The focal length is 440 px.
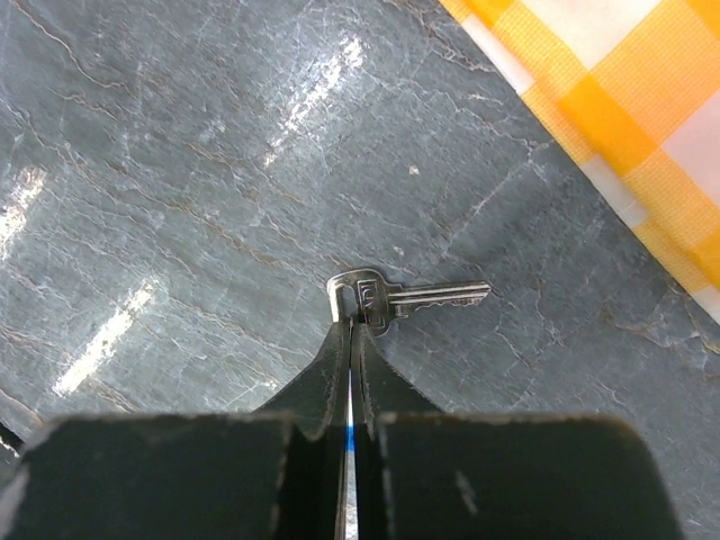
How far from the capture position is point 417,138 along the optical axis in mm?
132

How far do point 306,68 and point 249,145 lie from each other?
0.100 feet

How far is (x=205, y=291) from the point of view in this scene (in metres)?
0.162

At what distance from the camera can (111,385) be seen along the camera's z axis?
0.185 metres

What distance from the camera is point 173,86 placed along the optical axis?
141 mm

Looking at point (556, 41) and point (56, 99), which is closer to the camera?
point (556, 41)

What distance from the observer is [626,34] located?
0.108 meters

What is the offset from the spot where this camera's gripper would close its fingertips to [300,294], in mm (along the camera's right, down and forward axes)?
(-18, -13, 6)

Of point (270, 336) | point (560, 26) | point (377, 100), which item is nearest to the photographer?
point (560, 26)

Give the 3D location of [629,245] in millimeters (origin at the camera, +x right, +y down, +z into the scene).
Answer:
(81, -8, 130)

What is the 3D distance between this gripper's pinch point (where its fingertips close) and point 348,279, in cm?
1.8

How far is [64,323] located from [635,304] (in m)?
0.211

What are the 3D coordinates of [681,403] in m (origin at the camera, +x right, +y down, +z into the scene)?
(0.105, 0.043, 0.141)

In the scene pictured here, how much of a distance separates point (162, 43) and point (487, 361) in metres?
0.148

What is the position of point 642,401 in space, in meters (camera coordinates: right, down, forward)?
(0.094, 0.043, 0.143)

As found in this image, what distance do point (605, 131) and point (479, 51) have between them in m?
0.040

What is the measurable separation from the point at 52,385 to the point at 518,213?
0.668 ft

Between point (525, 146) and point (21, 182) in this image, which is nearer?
point (525, 146)

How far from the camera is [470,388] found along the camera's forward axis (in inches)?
6.04

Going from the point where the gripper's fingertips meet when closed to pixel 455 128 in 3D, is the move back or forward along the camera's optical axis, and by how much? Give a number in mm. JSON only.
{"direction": "back", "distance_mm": 20}

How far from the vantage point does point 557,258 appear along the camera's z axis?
135mm

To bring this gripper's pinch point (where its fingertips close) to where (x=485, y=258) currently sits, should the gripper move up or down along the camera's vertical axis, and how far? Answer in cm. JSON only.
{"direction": "up", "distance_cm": 2.5}

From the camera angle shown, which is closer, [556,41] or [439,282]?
[556,41]

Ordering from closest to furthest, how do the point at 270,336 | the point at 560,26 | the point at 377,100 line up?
the point at 560,26
the point at 377,100
the point at 270,336

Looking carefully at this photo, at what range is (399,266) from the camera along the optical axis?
14.5 centimetres

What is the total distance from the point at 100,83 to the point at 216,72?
4.3cm

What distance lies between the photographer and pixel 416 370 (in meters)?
0.155
